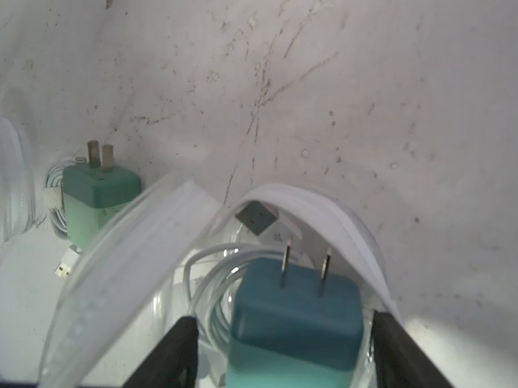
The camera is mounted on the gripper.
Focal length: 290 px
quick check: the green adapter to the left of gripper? yes
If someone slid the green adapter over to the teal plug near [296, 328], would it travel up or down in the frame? down
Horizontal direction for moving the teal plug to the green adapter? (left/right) left
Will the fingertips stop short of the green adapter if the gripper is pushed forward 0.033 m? yes
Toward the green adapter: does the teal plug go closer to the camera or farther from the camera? farther
